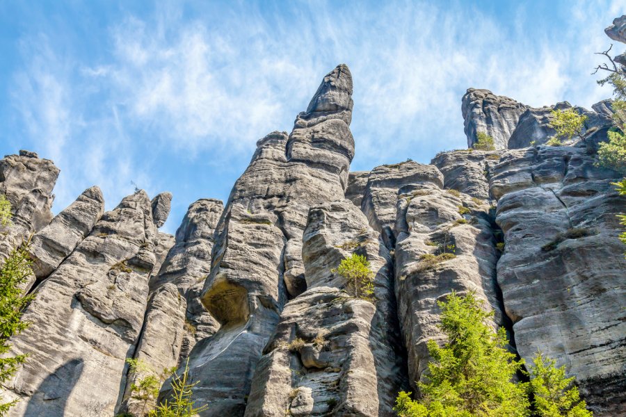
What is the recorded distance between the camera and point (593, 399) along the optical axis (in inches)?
955

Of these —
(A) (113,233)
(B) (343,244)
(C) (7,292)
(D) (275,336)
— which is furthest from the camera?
(A) (113,233)

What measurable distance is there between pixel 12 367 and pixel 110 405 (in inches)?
790

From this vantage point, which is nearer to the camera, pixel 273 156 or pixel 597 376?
pixel 597 376

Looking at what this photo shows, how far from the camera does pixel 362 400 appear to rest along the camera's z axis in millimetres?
25641

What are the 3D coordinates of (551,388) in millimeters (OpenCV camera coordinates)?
(10319, 7796, 23375)

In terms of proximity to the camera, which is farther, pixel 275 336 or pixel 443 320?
pixel 275 336

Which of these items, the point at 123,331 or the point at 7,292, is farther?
the point at 123,331

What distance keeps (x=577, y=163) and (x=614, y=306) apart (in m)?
18.7

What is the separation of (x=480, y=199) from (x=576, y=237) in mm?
22791

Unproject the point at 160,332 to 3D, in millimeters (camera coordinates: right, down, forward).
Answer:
(-12457, 10130, 44156)

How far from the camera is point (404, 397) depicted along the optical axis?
24.4 metres

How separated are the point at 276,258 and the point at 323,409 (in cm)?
1783

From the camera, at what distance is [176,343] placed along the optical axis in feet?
147

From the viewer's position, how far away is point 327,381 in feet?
91.1

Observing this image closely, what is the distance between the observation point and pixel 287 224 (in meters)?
47.6

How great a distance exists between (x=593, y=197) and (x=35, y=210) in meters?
46.4

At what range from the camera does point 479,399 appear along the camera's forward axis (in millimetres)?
22156

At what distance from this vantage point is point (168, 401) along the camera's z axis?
1315 inches

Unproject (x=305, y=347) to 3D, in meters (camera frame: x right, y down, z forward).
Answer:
(-0.40, 7.65, 29.70)

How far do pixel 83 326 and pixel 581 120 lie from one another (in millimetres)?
52810

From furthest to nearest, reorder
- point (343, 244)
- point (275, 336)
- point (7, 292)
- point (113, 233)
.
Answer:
point (113, 233) > point (343, 244) > point (275, 336) > point (7, 292)

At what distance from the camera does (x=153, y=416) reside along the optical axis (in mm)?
26078
